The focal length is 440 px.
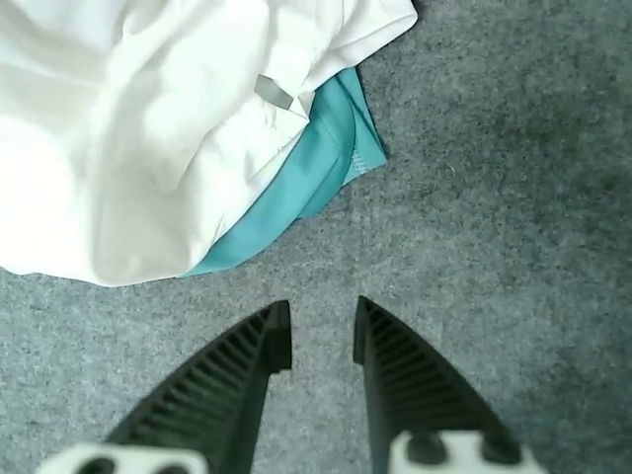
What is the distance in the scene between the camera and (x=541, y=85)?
0.232m

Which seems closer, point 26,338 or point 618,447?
point 618,447

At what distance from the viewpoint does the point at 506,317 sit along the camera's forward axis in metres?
0.241

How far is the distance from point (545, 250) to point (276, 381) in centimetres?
16.9

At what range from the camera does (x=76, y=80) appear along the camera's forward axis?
182mm

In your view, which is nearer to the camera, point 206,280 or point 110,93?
point 110,93

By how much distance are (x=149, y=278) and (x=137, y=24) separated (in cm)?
10.7

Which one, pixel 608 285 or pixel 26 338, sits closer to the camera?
pixel 608 285

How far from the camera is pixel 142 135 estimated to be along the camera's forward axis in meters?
0.194

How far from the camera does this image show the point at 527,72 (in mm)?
233

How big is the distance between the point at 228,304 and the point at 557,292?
0.604 feet

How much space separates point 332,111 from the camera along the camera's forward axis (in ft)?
0.761

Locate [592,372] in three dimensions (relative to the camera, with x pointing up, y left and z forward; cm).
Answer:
(-7.0, -14.5, 23.4)

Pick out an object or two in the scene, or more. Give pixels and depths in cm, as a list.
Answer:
- teal shirt [307,178]: 22.9 cm
- white shirt [149,129]: 19.6 cm

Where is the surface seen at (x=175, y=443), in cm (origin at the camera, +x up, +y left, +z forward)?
(-3.5, 2.4, 7.7)

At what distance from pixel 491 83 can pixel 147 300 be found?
0.238m

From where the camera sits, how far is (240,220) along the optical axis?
232 mm

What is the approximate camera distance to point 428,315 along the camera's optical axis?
249 millimetres
